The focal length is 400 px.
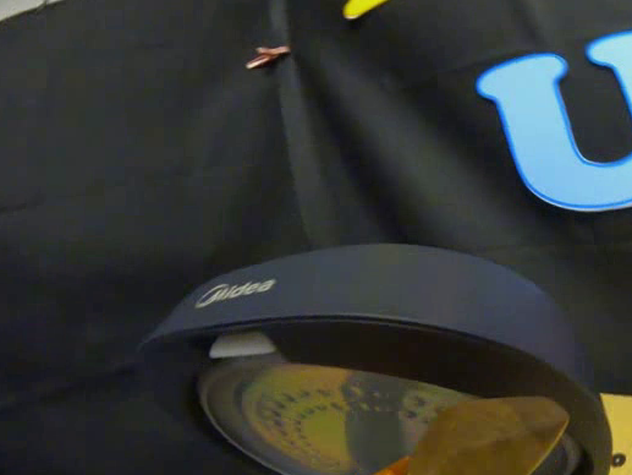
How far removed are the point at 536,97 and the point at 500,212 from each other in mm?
246

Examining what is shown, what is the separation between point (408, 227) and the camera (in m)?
0.794

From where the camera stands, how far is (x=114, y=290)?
32.83 inches

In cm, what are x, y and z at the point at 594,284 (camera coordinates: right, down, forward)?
(41.6, 7.4, 47.5)

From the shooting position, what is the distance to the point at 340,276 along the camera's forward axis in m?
0.112

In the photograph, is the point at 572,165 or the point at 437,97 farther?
the point at 437,97

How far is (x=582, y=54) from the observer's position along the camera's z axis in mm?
462

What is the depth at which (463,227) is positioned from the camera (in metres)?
0.696

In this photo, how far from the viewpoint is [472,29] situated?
592 millimetres

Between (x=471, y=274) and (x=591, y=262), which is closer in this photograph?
(x=471, y=274)

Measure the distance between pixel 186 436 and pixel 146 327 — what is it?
1.057 feet

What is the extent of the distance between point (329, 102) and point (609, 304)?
0.763m

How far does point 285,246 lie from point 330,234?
162mm

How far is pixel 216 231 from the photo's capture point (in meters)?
1.029

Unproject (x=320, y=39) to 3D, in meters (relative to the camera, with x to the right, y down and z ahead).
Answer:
(-0.031, -0.556, 0.864)

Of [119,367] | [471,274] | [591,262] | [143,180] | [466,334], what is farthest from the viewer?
[143,180]

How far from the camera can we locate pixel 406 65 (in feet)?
2.335

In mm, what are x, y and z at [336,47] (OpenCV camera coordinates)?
(11, -511, 831)

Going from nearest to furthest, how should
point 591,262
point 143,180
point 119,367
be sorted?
point 591,262, point 119,367, point 143,180

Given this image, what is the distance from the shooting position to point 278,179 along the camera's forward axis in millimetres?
1046

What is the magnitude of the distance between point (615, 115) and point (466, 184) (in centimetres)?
30.7

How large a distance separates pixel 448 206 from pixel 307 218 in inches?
16.14

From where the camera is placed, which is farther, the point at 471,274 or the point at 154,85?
the point at 154,85
